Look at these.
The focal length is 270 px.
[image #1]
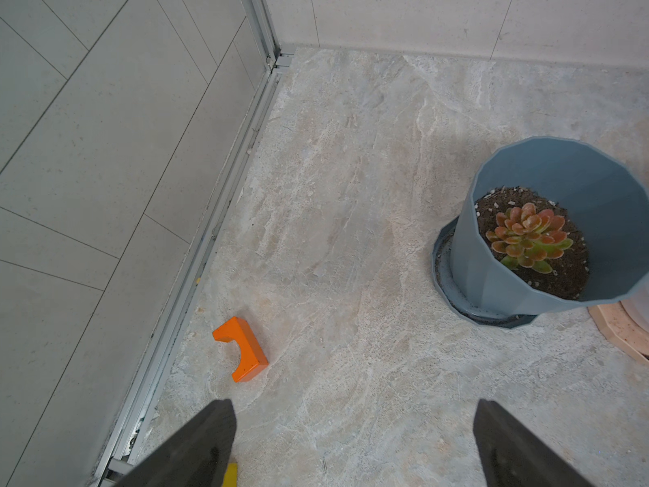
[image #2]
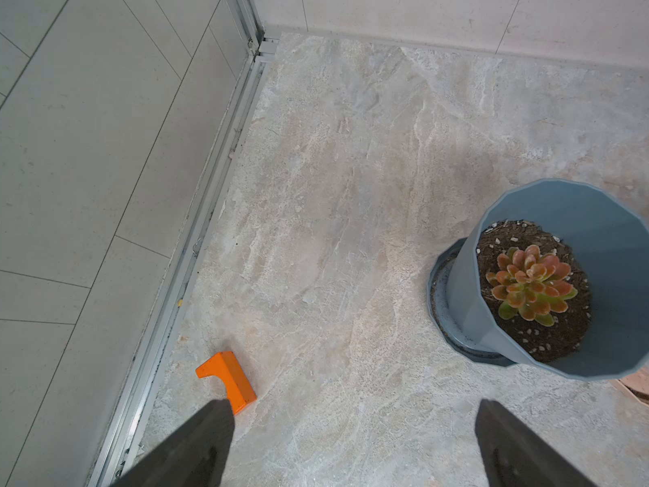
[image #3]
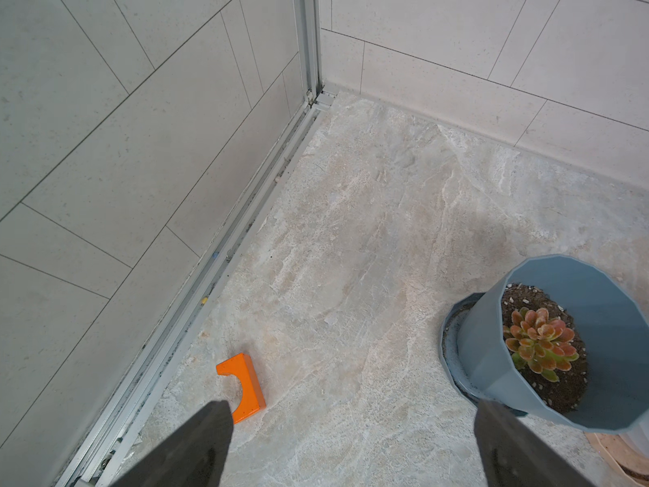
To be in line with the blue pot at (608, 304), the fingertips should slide 10 in to the right.
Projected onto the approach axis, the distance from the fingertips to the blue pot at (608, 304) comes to 6 in.
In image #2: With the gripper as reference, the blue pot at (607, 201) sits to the right.
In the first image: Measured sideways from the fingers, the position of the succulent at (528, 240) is 6 in to the right.
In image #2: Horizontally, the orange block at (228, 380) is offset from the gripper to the left.
